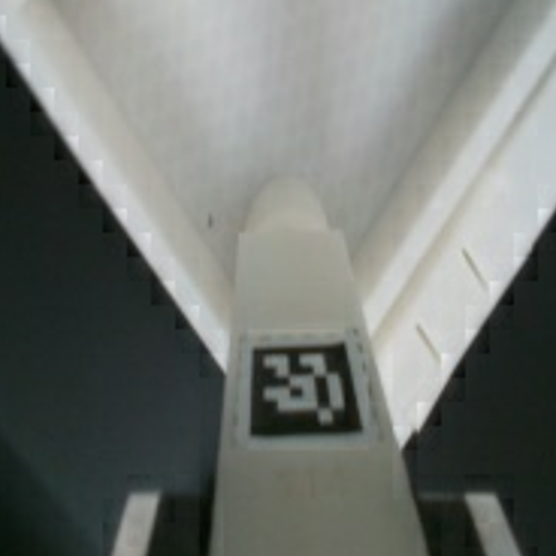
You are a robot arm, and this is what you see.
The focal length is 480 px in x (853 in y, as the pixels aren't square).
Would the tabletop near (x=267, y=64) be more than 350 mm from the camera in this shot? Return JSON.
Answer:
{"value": false}
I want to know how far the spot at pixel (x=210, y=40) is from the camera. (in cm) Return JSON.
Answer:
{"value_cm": 16.4}
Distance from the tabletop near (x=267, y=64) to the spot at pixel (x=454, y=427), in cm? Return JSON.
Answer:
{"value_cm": 11.3}
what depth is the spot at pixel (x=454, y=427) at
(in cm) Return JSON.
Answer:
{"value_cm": 19.9}
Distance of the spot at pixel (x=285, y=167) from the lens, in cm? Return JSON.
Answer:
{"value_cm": 17.3}
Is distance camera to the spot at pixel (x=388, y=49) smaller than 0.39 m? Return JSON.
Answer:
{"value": true}
